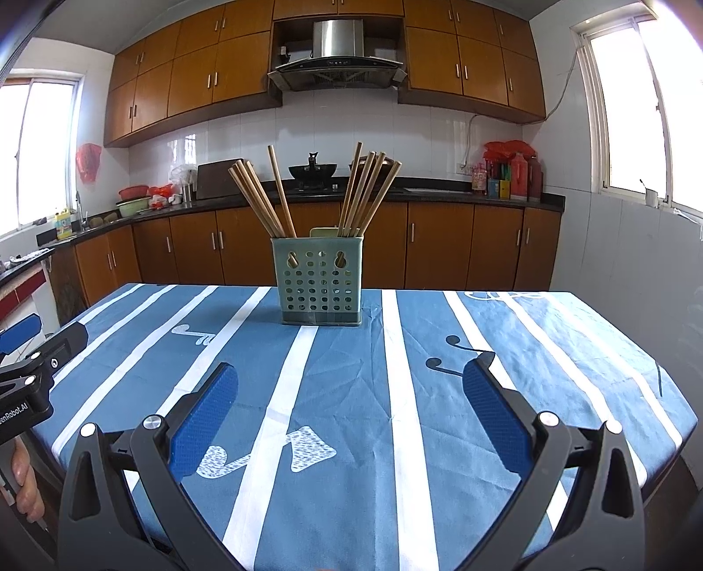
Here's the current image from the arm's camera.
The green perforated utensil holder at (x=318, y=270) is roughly 12.8 cm across.
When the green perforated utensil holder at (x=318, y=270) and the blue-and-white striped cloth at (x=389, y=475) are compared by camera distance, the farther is the green perforated utensil holder.
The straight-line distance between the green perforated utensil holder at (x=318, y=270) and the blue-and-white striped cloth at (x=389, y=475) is 28.7 cm.
